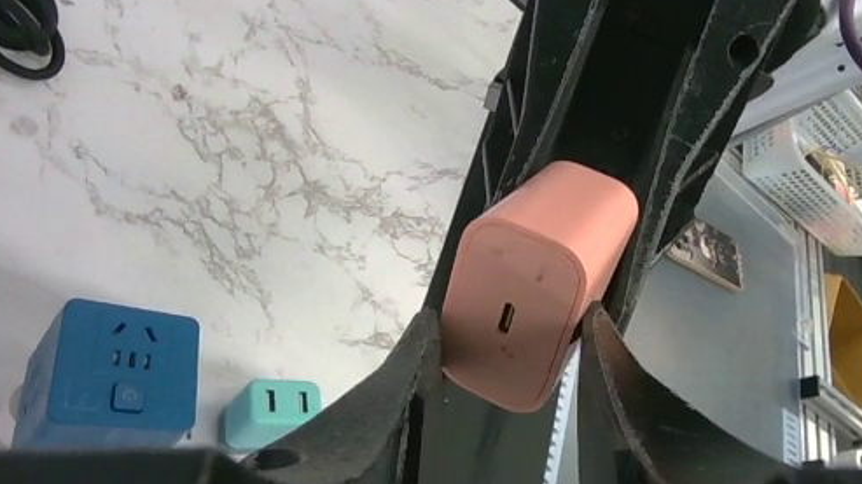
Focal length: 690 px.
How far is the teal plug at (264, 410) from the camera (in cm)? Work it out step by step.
True span ≈ 5.3 cm
Opposite edges: (223, 435), (310, 383)
Span in pixels = √((310 − 223)² + (435 − 383)²) = 101 px
Depth = focal length × true span / span in pixels = 690 × 5.3 / 101 = 36.2 cm
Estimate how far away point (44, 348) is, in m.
0.310
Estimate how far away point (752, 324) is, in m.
0.861
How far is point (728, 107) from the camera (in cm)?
18.1
